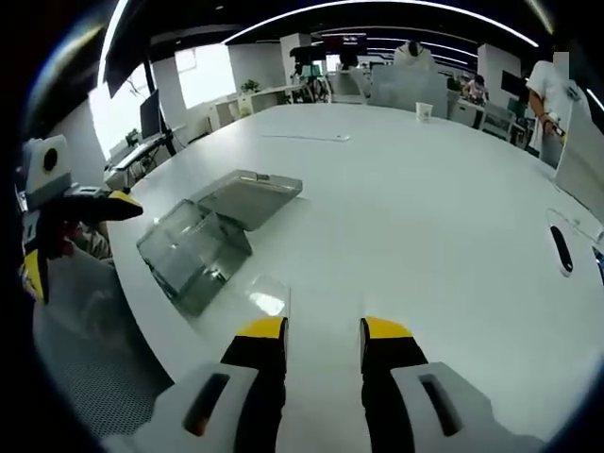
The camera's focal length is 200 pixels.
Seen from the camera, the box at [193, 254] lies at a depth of 19.2 cm.
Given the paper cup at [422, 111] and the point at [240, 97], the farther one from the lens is the point at [240, 97].
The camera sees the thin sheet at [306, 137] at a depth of 53.5 cm.
